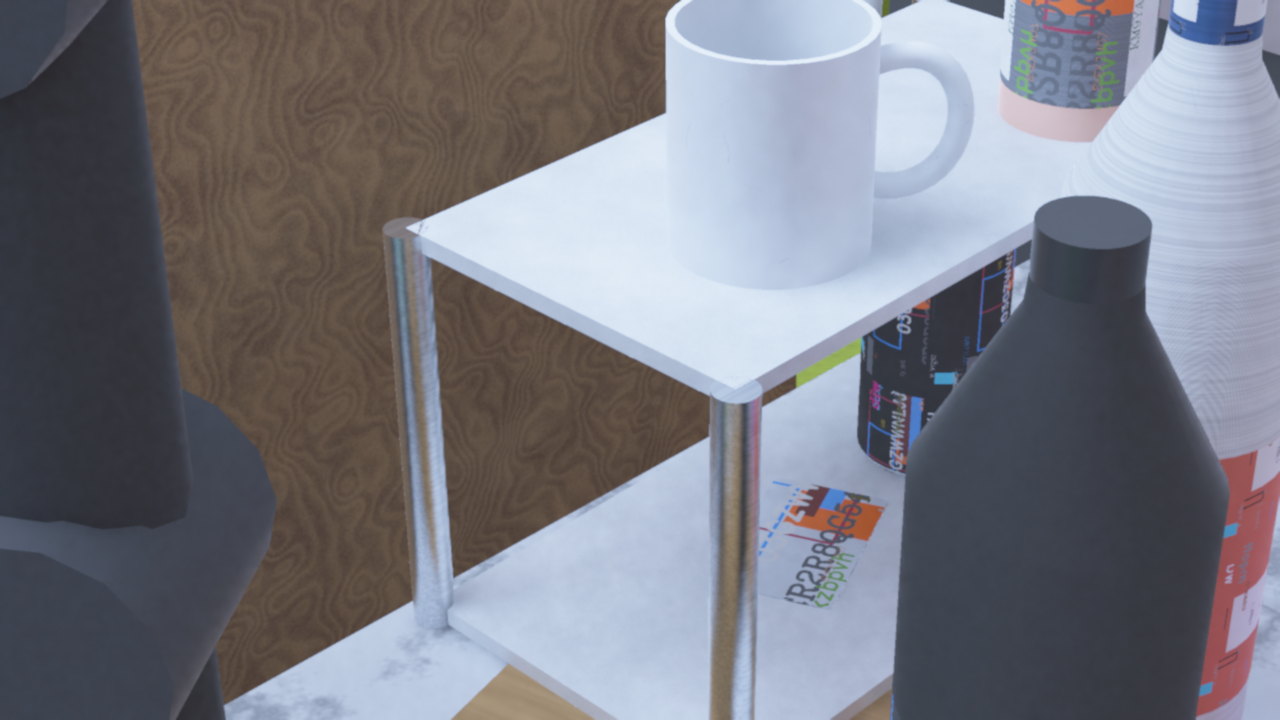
Which of the mug at column 787, row 136 or the card at column 812, row 540 is the shorter distance from the camera? Reply in plain English.

Comparing the mug at column 787, row 136 with the card at column 812, row 540, the nearer to the camera is the mug.

The card at column 812, row 540 from the mug at column 787, row 136, distance? Reply in plain English.

The card at column 812, row 540 and the mug at column 787, row 136 sit about 10.1 inches from each other.

Does the spot at pixel column 46, row 179 or the spot at pixel column 409, row 472 sit farther from the camera? Reply in plain English.

When the spot at pixel column 46, row 179 and the spot at pixel column 409, row 472 are compared by camera distance, the farther is the spot at pixel column 409, row 472.

What depth does the camera see the spot at pixel column 209, row 243 at? Reply in plain English.

The z-distance from the camera to the spot at pixel column 209, row 243 is 41.3 inches.

